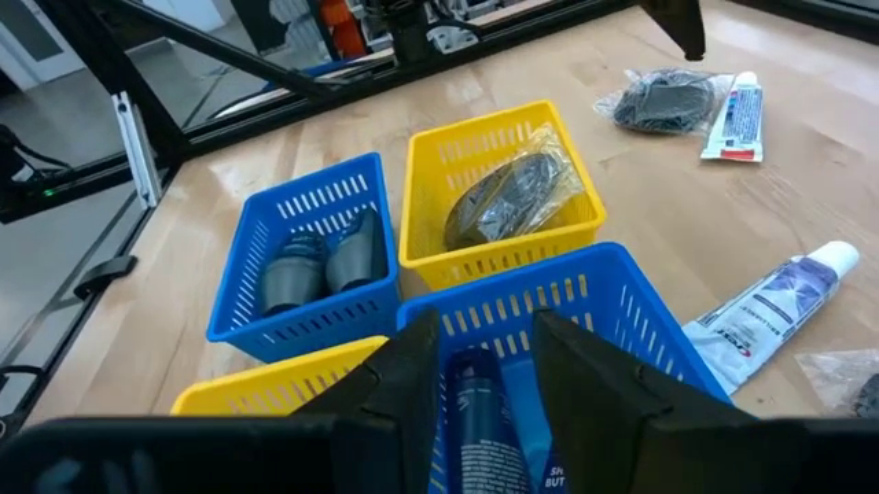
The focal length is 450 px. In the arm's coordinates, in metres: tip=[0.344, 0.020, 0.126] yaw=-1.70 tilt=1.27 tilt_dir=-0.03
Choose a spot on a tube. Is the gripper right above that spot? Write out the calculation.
Tube: pixel (473, 410)
Going straight down, the gripper lands: below the picture
Offset right in the picture ≈ -0.025 m
Offset up in the picture ≈ 0.034 m
Picture right, in the arm's axes = (cos(yaw), sin(yaw)) = (cos(-1.70), sin(-1.70)) = (-0.129, -0.992)
Picture up, in the arm's axes = (-sin(yaw), cos(yaw)) = (0.992, -0.129)
Move = offset right × picture right + offset up × picture up = -0.025 × (-0.129, -0.992) + 0.034 × (0.992, -0.129) = (0.037, 0.020) m
Target = tip + move = (0.344, 0.020) + (0.037, 0.020) = (0.381, 0.040) m
Distance to move = √(0.037² + 0.020²) = 0.042 m
Lined up (within 0.02 m)? 0.042 ≥ 0.02, so no
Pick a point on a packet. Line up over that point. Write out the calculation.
Packet: pixel (515, 192)
Going straight down, the gripper lands: below the picture
Offset right in the picture ≈ 0.015 m
Offset up in the picture ≈ 0.171 m
Picture right, in the arm's axes = (cos(yaw), sin(yaw)) = (cos(-1.70), sin(-1.70)) = (-0.129, -0.992)
Picture up, in the arm's axes = (-sin(yaw), cos(yaw)) = (0.992, -0.129)
Move = offset right × picture right + offset up × picture up = 0.015 × (-0.129, -0.992) + 0.171 × (0.992, -0.129) = (0.168, -0.037) m
Target = tip + move = (0.344, 0.020) + (0.168, -0.037) = (0.512, -0.017) m
Distance to move = √(0.168² + (-0.037)²) = 0.172 m
Lined up before moving (within 0.02 m)? 0.172 ≥ 0.02, so no
